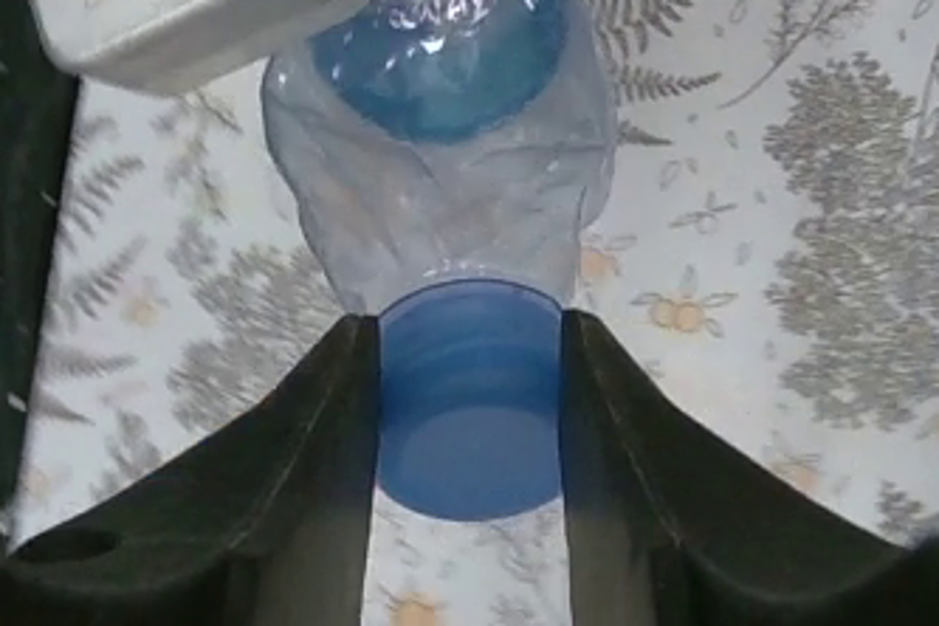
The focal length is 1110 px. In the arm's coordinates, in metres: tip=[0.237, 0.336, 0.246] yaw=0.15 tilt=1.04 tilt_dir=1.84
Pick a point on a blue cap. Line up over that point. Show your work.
Blue cap: at (469, 348)
Where the gripper would land: (470, 340)
Error right in the picture ≈ 0.002 m
Error up in the picture ≈ -0.001 m
Picture right, in the arm's axes = (cos(yaw), sin(yaw)) = (cos(0.15), sin(0.15)) = (0.989, 0.149)
Picture up, in the arm's axes = (-sin(yaw), cos(yaw)) = (-0.149, 0.989)
Move = error right · picture right + error up · picture up = 0.002 · (0.989, 0.149) + (-0.001) · (-0.149, 0.989) = (0.002, -0.001) m
Target = tip + move = (0.237, 0.336) + (0.002, -0.001) = (0.239, 0.335) m
Distance to move = √(0.002² + (-0.001)²) = 0.002 m
Already lined up (within 0.02 m)? 0.002 < 0.02, so yes
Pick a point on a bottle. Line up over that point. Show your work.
Bottle: at (444, 122)
Where the gripper would land: (470, 340)
Error right in the picture ≈ -0.008 m
Error up in the picture ≈ 0.035 m
Picture right, in the arm's axes = (cos(yaw), sin(yaw)) = (cos(0.15), sin(0.15)) = (0.989, 0.149)
Picture up, in the arm's axes = (-sin(yaw), cos(yaw)) = (-0.149, 0.989)
Move = error right · picture right + error up · picture up = -0.008 · (0.989, 0.149) + 0.035 · (-0.149, 0.989) = (-0.013, 0.033) m
Target = tip + move = (0.237, 0.336) + (-0.013, 0.033) = (0.224, 0.369) m
Distance to move = √((-0.013)² + 0.033²) = 0.035 m
Already lined up (within 0.02 m)? 0.035 ≥ 0.02, so no
